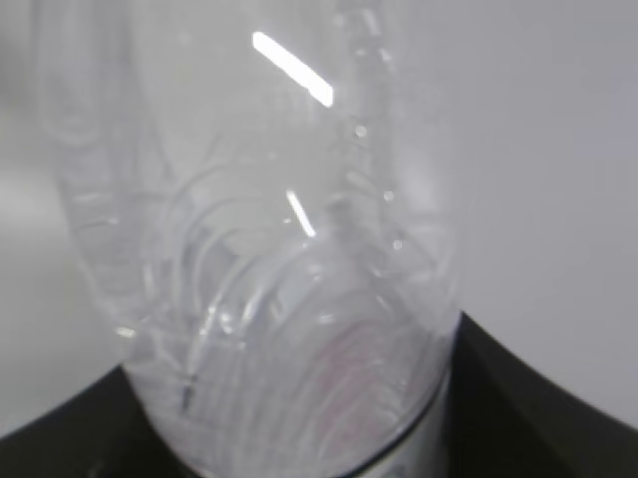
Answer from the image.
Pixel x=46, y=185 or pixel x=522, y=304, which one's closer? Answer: pixel x=46, y=185
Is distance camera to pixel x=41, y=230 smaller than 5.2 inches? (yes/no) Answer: No.
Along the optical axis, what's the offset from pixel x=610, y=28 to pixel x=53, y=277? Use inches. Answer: -1.6
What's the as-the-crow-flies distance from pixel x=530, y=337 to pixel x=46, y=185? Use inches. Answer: 10.5
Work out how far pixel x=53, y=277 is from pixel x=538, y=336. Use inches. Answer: 10.2
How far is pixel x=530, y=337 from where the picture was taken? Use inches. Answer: 11.1
